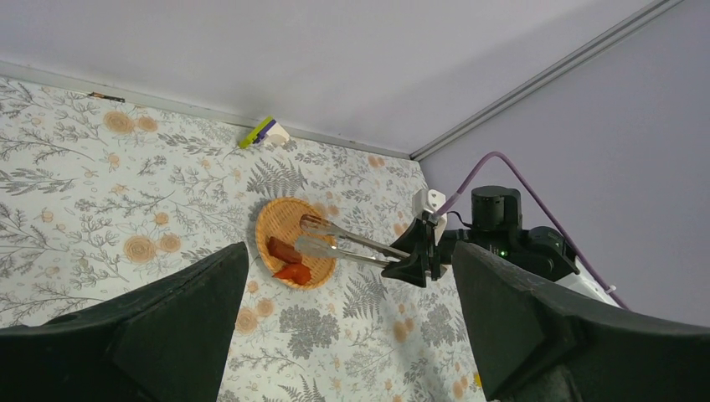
What's the camera depth reading for the spot at column 412, row 297, in cm? 86.8
how far away is the spot at column 412, row 297 from the spot at column 256, row 58
In cm, please. 61.9
From the camera, how far is the spot at column 681, row 265, in cm? 76.8
